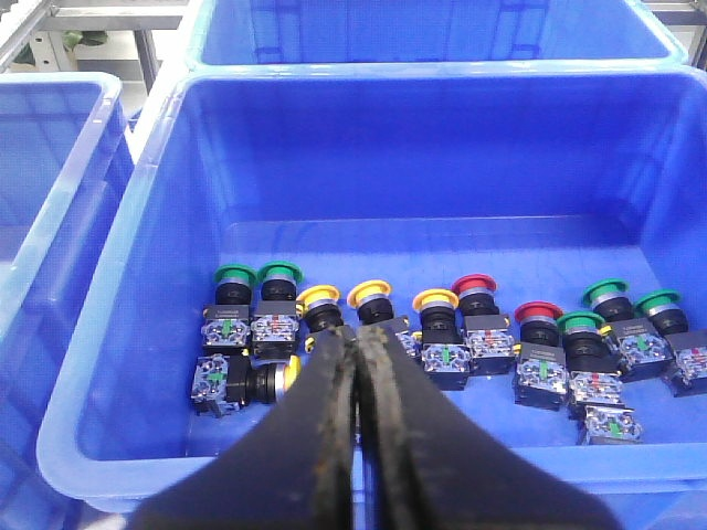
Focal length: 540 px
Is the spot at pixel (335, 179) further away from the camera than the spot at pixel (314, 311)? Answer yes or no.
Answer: yes
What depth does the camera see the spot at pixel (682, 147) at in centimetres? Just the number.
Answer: 45.1
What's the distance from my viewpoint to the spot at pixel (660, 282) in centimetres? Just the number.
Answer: 48.7
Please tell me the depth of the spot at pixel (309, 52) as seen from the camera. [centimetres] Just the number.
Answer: 74.2
